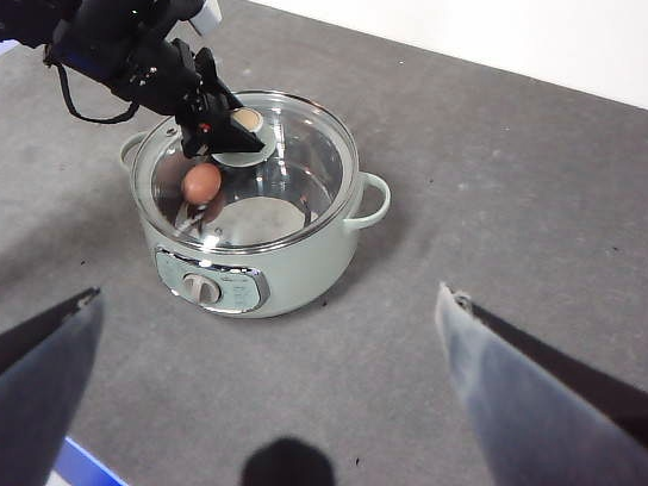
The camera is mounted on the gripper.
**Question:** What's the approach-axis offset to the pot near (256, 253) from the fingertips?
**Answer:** 0.322 meters

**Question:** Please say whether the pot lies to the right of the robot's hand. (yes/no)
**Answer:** no

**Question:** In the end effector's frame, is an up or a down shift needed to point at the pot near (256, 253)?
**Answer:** down

